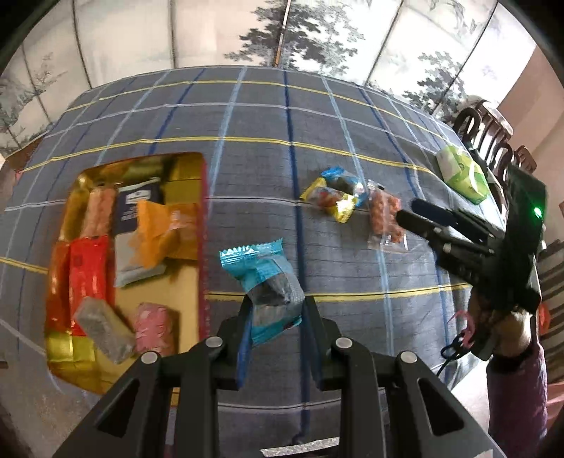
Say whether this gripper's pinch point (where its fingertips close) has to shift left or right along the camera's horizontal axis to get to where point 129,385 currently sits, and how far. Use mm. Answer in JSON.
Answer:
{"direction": "left", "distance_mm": 49}

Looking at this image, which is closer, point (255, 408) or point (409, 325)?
point (255, 408)

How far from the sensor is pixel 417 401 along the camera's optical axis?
1.64 inches

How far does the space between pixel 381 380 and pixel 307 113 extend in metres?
0.402

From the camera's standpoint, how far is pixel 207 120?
0.296 metres

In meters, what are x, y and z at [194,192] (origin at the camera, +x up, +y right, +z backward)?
(0.060, -0.098, -0.236)

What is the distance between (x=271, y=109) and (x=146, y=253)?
0.314 meters

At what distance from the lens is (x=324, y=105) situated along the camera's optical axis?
365 millimetres

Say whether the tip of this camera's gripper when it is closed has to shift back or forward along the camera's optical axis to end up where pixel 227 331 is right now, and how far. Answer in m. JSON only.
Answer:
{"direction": "back", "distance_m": 0.047}

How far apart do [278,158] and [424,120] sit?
1.799ft

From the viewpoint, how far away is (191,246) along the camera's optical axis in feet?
0.611

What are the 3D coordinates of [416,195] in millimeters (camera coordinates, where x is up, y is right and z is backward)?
(79, 228, -298)

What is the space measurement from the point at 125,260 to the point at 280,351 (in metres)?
0.173

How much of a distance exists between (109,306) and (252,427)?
0.611 ft

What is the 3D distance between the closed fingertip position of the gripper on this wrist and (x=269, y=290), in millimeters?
26

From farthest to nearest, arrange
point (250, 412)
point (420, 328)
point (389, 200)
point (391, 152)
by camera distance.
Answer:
point (391, 152) → point (389, 200) → point (420, 328) → point (250, 412)

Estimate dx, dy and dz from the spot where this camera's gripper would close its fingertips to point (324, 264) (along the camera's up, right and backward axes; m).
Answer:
(0.013, 0.049, -0.094)

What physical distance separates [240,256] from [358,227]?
185mm

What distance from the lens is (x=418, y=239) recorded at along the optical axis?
0.857ft

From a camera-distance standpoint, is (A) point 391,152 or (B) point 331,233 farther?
(A) point 391,152

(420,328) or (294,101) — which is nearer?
(420,328)

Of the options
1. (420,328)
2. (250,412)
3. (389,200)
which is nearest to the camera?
(250,412)

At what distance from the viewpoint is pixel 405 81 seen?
2.541 ft

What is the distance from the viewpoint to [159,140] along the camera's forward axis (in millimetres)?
266

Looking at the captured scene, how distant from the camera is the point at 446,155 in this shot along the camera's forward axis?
33.2 centimetres

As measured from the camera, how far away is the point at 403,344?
0.198m

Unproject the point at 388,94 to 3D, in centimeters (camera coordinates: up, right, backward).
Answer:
(82.9, 61.7, -87.7)
